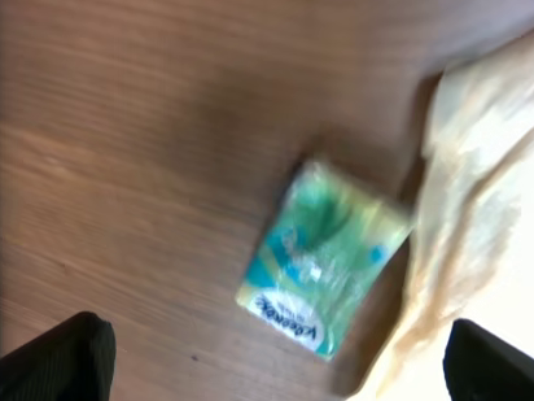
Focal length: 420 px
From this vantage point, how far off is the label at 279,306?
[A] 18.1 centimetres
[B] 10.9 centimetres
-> A
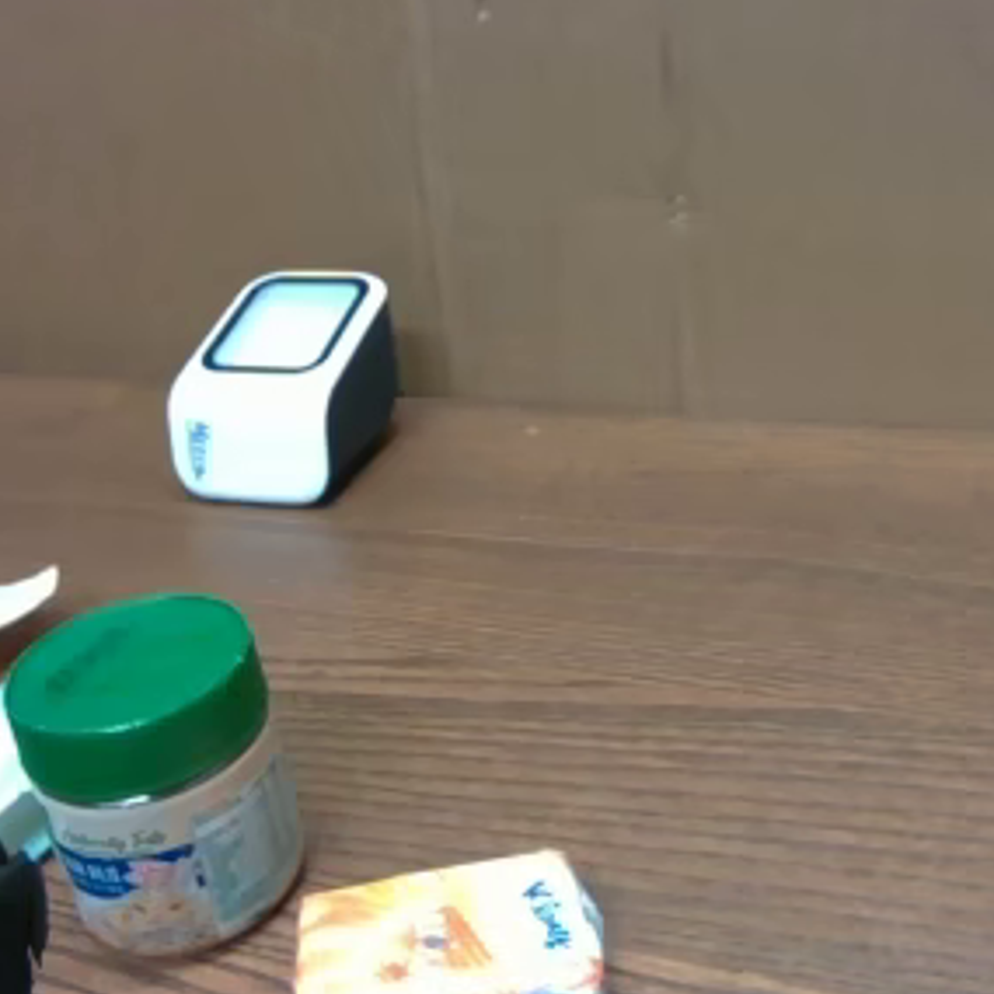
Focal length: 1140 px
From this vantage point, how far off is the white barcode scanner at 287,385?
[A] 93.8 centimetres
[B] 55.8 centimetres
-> B
